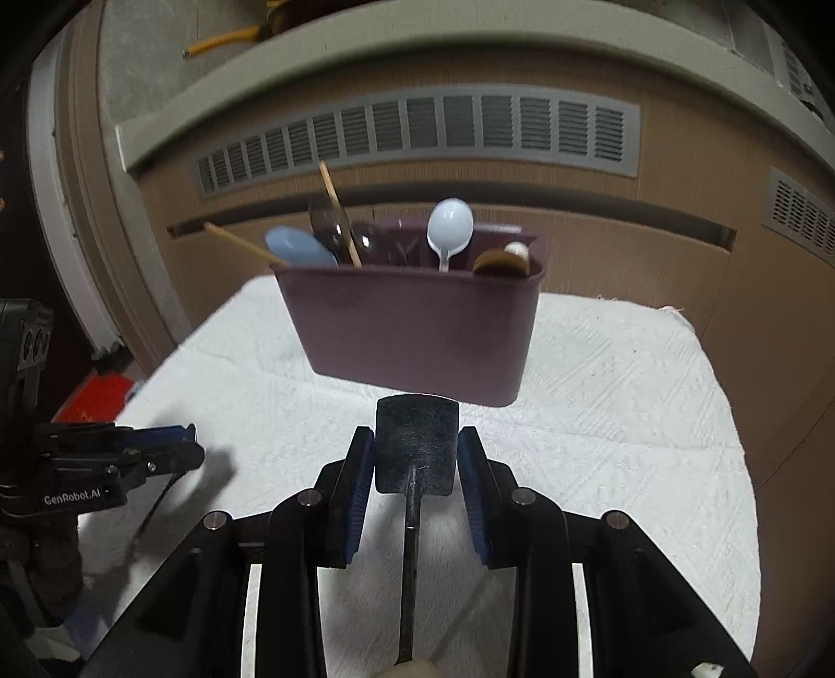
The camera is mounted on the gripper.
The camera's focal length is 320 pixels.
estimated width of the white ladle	3.2 cm
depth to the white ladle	21.5 cm
